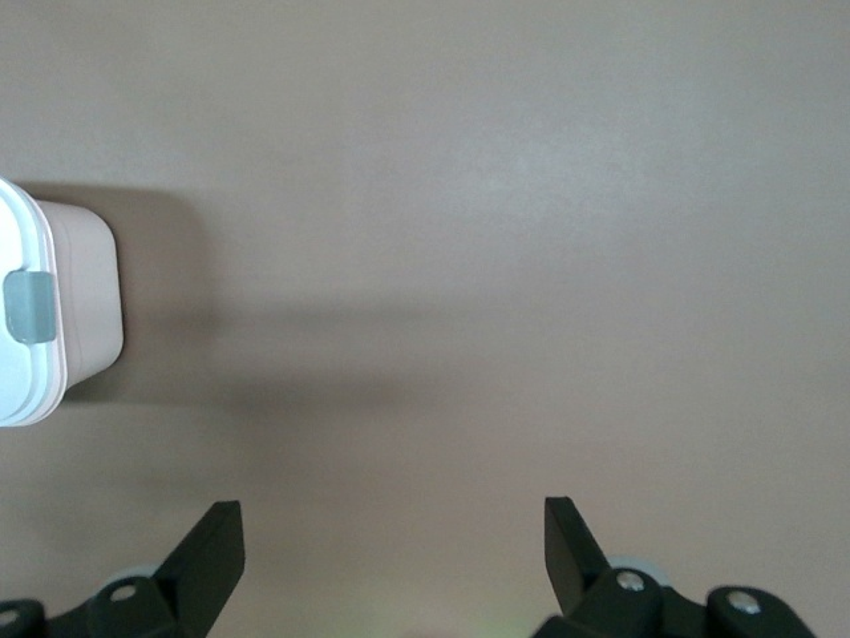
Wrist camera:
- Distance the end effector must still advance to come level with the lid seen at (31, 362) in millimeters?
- 262 millimeters
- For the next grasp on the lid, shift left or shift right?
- Left
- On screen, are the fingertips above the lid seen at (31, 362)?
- No
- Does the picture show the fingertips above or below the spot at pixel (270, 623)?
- Above
